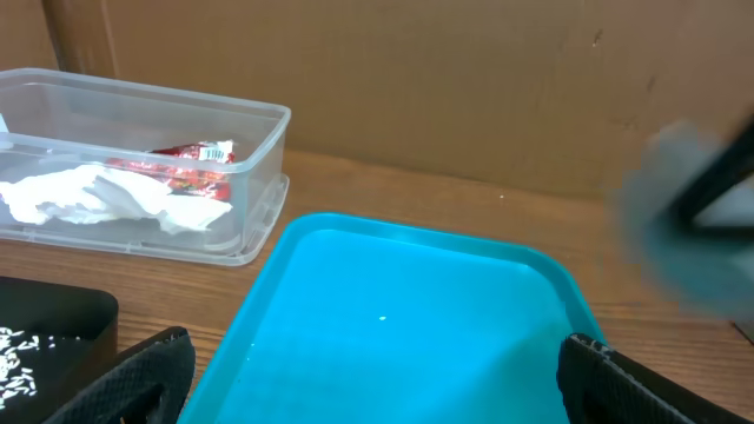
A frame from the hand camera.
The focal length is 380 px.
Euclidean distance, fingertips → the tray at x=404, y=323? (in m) 0.240
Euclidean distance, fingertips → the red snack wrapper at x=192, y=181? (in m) 0.279
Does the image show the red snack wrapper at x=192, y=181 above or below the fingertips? above
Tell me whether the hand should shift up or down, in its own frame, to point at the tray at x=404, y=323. down
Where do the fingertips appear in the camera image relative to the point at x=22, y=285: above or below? below
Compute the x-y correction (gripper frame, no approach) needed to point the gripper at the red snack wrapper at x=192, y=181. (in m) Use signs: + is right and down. (-0.156, 0.045)
